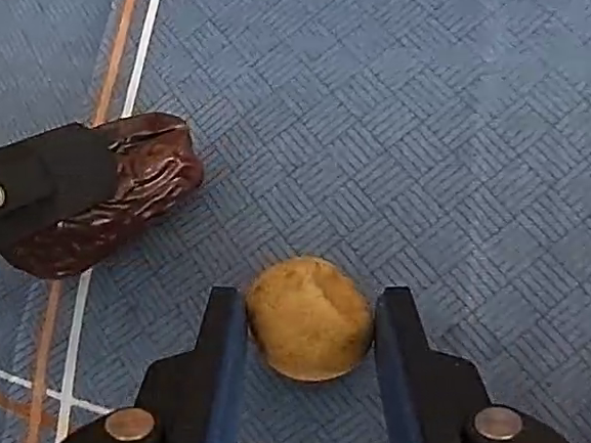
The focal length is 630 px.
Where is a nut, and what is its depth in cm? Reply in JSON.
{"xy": [309, 329], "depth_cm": 11.9}
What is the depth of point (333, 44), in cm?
16.7
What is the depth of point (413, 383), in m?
0.090
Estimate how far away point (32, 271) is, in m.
0.139
